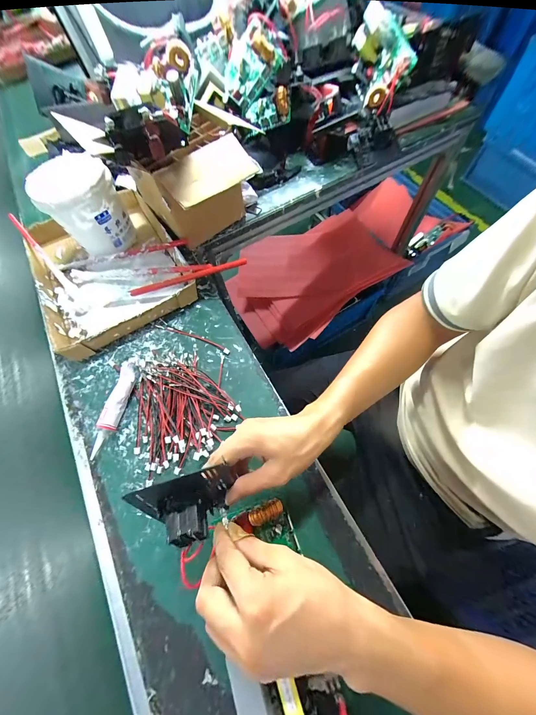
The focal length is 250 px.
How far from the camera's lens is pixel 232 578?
199 mm

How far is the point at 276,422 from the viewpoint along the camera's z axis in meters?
0.280

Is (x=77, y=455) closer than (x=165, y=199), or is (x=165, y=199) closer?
(x=77, y=455)

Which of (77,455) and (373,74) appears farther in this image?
(373,74)

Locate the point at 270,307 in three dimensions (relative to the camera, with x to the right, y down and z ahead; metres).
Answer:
(0.008, -0.192, 0.984)

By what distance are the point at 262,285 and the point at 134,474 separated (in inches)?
30.97

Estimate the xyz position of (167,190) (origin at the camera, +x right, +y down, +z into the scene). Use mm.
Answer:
(-145, -241, 368)

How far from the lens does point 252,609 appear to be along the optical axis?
179 mm

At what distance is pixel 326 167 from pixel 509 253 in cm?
45.3

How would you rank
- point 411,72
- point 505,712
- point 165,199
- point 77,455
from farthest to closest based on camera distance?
point 411,72
point 165,199
point 77,455
point 505,712

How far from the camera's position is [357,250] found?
94.3 centimetres

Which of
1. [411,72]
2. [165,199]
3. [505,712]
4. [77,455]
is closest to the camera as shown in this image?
[505,712]

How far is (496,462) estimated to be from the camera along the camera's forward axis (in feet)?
0.899

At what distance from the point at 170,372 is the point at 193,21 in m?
1.260

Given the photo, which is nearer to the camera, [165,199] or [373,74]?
[165,199]

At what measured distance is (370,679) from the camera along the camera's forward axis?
0.184 m

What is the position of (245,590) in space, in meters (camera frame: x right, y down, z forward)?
(-0.016, 0.172, 0.189)

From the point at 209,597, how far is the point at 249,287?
2.992 ft

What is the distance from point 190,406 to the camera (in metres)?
0.359

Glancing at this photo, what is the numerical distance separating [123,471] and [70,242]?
47.4 centimetres

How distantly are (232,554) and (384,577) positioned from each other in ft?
0.638

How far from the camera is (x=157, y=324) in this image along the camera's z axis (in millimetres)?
431

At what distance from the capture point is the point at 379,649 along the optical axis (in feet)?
0.600
